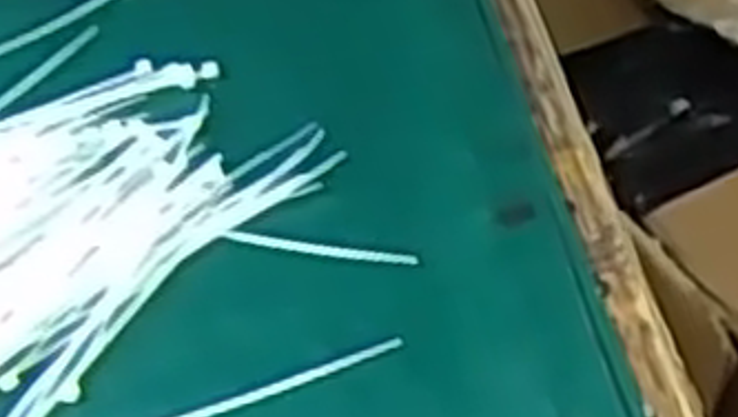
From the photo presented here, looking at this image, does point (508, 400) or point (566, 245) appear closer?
point (508, 400)

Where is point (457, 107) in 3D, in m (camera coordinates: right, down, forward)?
(0.025, -0.029, 0.462)

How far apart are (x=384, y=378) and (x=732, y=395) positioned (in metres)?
0.659

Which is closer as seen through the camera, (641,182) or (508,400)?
(508,400)

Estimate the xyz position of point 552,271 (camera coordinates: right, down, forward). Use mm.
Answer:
(47, 16, 408)

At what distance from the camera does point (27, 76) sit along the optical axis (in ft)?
1.683

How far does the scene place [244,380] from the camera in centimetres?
39.8

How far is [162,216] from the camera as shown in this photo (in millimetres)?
449

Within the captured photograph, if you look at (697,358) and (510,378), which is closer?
(510,378)

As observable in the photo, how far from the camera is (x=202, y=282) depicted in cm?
42.6

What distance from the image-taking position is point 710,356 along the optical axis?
991mm

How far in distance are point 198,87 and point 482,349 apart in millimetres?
145

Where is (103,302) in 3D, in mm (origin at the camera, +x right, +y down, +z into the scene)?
(-69, 25, 431)

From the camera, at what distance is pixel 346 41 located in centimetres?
49.5

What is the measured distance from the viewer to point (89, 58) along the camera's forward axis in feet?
1.681

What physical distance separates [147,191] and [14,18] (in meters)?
0.121

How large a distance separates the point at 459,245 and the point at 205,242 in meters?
0.069

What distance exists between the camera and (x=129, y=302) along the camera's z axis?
1.391 ft

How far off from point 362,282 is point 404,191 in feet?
0.110

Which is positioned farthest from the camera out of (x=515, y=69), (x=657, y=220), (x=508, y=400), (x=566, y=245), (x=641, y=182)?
(x=641, y=182)

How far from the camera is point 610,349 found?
1.263 feet

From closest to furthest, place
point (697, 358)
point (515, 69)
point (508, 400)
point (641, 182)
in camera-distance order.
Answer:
point (508, 400), point (515, 69), point (697, 358), point (641, 182)

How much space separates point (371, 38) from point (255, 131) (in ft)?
0.171
